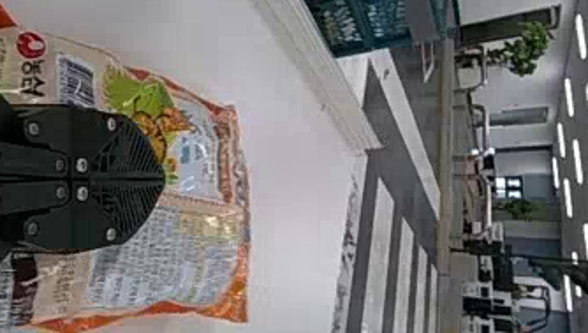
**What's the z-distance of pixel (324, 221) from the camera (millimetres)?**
537

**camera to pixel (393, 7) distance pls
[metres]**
0.487

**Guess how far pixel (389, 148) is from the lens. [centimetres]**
375.6

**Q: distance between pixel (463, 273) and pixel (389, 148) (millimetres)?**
3561

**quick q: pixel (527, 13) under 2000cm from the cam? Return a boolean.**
True

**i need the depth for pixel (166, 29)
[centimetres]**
29.7

